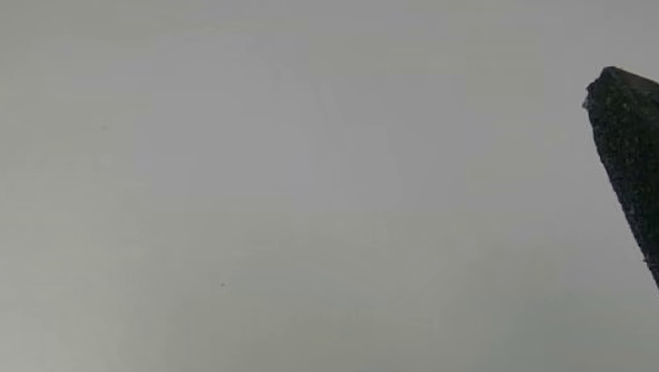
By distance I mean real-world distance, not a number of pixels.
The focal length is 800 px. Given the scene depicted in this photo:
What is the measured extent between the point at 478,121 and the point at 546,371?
0.368 feet

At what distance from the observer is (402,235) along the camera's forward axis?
287 mm

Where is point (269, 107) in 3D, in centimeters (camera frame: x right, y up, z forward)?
(-2.6, 3.3, 33.2)

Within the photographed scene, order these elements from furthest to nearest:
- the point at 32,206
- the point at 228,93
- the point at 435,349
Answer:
1. the point at 228,93
2. the point at 32,206
3. the point at 435,349

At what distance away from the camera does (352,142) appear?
319 mm

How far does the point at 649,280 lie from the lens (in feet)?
0.912

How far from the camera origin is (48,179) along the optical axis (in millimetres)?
298

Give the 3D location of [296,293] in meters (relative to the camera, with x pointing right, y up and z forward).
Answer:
(-0.012, -0.035, 0.267)

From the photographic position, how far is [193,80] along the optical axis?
1.121ft

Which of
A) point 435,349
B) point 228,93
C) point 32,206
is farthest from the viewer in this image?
point 228,93

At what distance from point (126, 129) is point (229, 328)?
10.5cm

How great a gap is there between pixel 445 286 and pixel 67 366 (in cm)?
12.5

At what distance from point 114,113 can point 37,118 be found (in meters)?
0.033

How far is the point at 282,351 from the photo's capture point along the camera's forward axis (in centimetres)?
25.2

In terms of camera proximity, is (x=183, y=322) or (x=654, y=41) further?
(x=654, y=41)

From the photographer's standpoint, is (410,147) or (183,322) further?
(410,147)

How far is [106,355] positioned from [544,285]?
144mm

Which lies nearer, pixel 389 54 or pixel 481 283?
pixel 481 283

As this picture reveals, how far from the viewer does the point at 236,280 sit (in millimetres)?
270

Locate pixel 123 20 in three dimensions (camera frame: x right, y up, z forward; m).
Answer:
(-0.100, 0.080, 0.372)

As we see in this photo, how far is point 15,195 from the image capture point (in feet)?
0.955

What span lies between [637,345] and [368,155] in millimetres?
112

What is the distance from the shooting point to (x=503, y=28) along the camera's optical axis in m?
0.375
